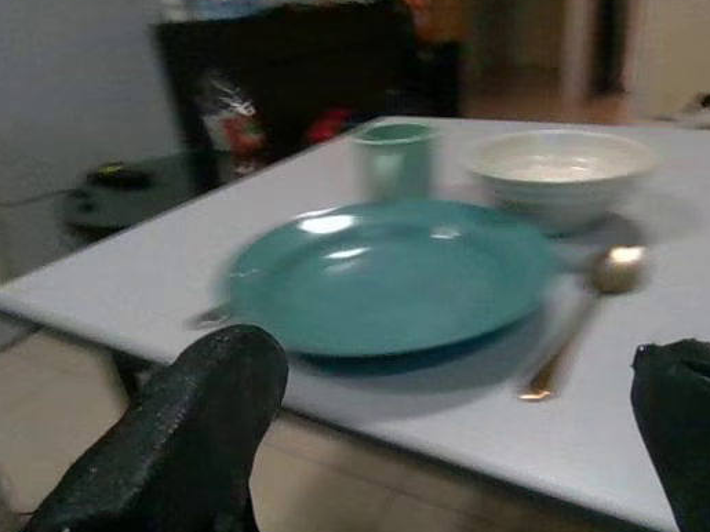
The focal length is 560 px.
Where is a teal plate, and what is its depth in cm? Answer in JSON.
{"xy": [388, 276], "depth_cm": 43.5}
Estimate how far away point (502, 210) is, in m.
0.49
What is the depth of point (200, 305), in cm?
43.5
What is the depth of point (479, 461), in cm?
28.4
